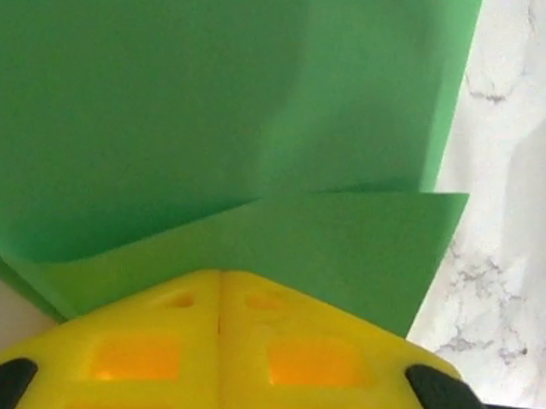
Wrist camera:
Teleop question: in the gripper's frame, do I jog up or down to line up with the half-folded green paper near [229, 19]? Up
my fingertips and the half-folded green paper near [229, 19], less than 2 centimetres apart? No
